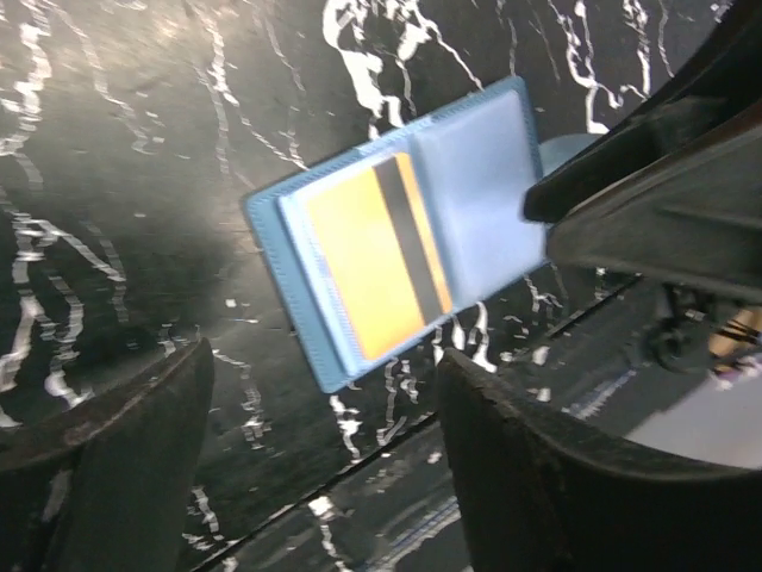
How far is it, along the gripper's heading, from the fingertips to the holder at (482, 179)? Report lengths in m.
0.126
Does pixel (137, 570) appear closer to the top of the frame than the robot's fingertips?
no
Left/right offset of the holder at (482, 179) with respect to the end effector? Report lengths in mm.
right by 79
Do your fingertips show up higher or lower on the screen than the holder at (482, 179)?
lower
